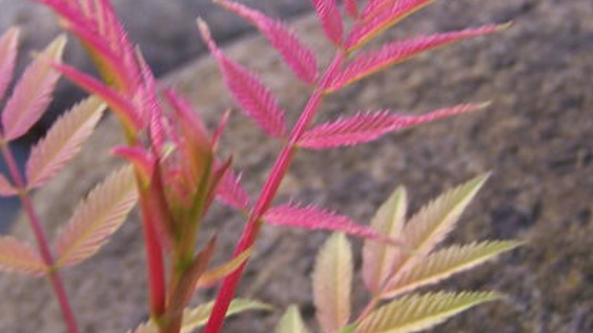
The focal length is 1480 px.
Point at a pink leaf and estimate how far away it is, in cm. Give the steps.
Location: (369, 127)
Opposite edges: (298, 143), (479, 106)
Span in the image = √((479 − 298)² + (143 − 106)²) = 185 px
True span ≈ 3.7 cm
Depth = focal length × true span / span in the image = 1480 × 3.7 / 185 = 29.6 cm
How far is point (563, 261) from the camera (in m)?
0.43
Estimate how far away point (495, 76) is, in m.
0.49
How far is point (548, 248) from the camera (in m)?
0.44
